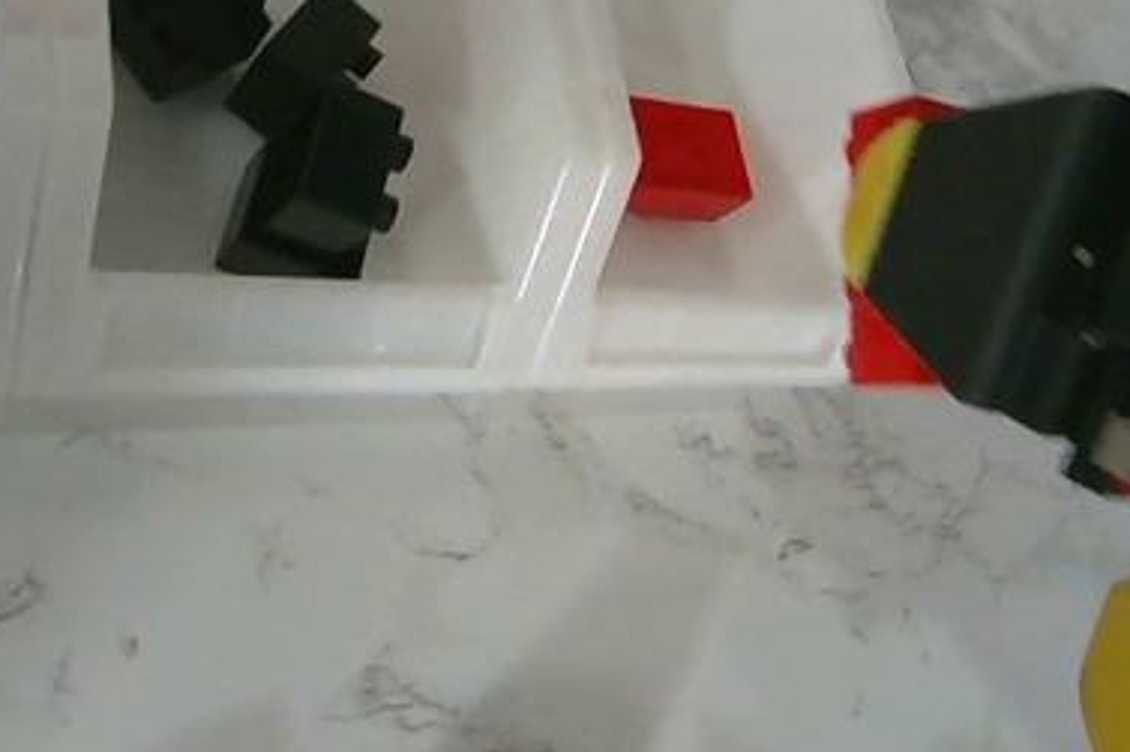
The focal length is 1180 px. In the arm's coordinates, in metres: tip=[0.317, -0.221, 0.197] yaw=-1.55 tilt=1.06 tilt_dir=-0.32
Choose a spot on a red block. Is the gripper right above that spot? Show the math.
Red block: at (696, 181)
Spot straight below the gripper: (30, 744)
Gap right in the image: about 0.164 m
Gap up in the image: about 0.167 m
Image right, in the arm's axes = (cos(yaw), sin(yaw)) = (cos(-1.55), sin(-1.55)) = (0.021, -1.000)
Image up, in the arm's axes = (-sin(yaw), cos(yaw)) = (1.000, 0.021)
Move = gap right * image right + gap up * image up = 0.164 * (0.021, -1.000) + 0.167 * (1.000, 0.021) = (0.170, -0.160) m
Target = tip + move = (0.317, -0.221) + (0.170, -0.160) = (0.487, -0.381) m
Length of the move = sqrt(0.170^2 + (-0.160)^2) = 0.233 m
Lined up (within 0.02 m)? 0.233 >= 0.02, so no
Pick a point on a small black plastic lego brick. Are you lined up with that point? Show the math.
Small black plastic lego brick: at (322, 49)
Spot straight below the gripper: (30, 744)
Gap right in the image: about 0.036 m
Gap up in the image: about 0.162 m
Image right, in the arm's axes = (cos(yaw), sin(yaw)) = (cos(-1.55), sin(-1.55)) = (0.021, -1.000)
Image up, in the arm's axes = (-sin(yaw), cos(yaw)) = (1.000, 0.021)
Move = gap right * image right + gap up * image up = 0.036 * (0.021, -1.000) + 0.162 * (1.000, 0.021) = (0.163, -0.033) m
Target = tip + move = (0.317, -0.221) + (0.163, -0.033) = (0.480, -0.254) m
Length of the move = sqrt(0.163^2 + (-0.033)^2) = 0.166 m
Lined up (within 0.02 m)? 0.166 >= 0.02, so no
